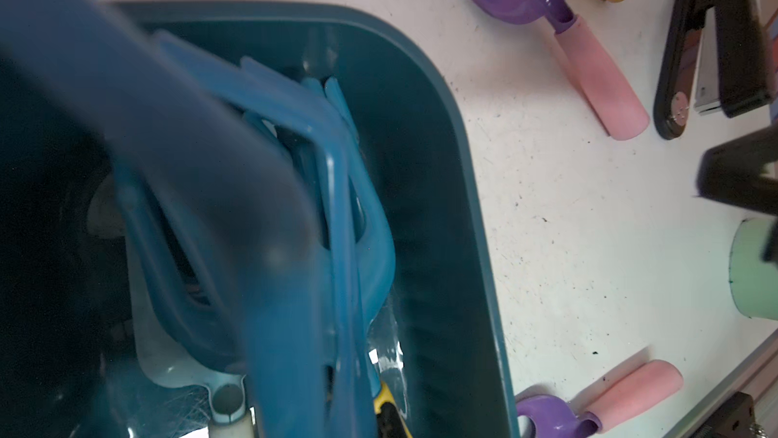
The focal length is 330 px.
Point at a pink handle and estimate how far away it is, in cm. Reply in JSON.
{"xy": [618, 108], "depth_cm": 24.2}
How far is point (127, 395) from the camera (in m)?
0.137
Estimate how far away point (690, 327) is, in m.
0.321
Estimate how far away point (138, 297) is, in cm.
12.9
